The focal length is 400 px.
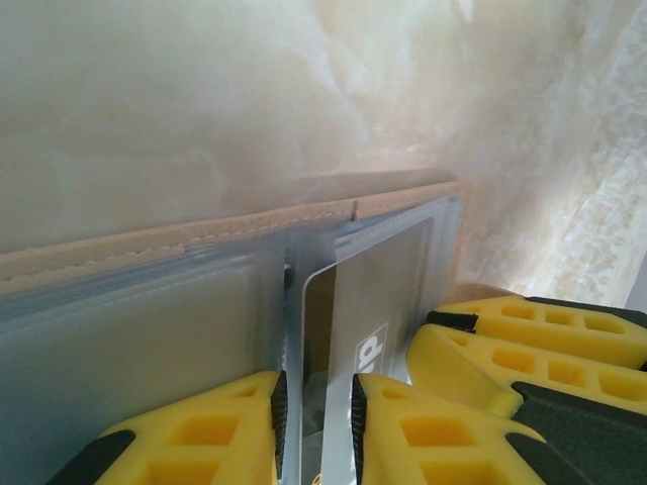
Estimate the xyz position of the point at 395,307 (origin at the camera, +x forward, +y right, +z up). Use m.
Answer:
(0.123, 0.024, -0.019)

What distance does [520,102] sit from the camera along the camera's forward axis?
5.66 inches

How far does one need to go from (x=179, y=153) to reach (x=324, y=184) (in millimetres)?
36

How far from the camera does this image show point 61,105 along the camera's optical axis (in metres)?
0.056

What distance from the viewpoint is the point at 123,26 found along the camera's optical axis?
0.058m

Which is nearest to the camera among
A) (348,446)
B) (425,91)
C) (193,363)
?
(193,363)

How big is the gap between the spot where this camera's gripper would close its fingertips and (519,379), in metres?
0.048

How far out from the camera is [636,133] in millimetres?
260

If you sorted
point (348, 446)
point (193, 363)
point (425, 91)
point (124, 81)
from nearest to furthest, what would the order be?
point (124, 81) < point (193, 363) < point (425, 91) < point (348, 446)

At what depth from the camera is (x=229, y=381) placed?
0.295ft

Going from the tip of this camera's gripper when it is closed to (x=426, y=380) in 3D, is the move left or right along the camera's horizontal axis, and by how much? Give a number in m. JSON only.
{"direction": "right", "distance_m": 0.032}

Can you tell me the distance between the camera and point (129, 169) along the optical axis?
0.214 feet

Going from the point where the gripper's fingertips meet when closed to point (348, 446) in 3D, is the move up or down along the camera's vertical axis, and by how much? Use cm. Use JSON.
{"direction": "down", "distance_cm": 3.0}

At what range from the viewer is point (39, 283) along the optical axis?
6.2cm

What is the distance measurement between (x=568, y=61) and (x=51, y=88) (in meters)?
0.181

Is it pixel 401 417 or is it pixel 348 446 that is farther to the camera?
pixel 348 446

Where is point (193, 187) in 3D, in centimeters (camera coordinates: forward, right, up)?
(7.3, -2.3, 1.1)

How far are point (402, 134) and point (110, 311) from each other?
8.2 centimetres

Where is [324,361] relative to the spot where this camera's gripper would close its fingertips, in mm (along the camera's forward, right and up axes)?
(9, 1, 4)

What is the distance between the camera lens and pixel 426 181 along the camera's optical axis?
121 millimetres

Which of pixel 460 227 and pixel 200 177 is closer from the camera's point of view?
pixel 200 177

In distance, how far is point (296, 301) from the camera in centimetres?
9.3

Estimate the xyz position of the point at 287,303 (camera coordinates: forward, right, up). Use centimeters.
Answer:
(9.4, -0.7, -1.4)

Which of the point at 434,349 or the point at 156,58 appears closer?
the point at 156,58

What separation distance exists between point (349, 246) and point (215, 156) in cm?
3.8

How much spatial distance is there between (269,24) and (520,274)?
0.181 m

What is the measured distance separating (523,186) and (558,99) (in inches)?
1.50
